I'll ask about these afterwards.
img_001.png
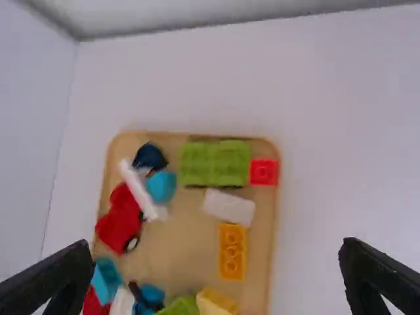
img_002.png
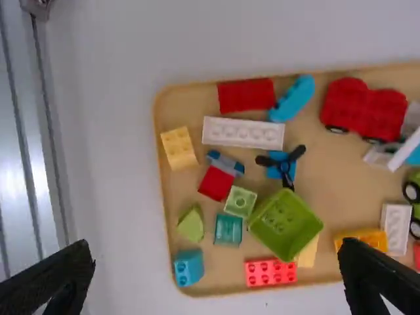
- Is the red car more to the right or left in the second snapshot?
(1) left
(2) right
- (2) right
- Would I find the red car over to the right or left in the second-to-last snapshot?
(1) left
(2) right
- (1) left
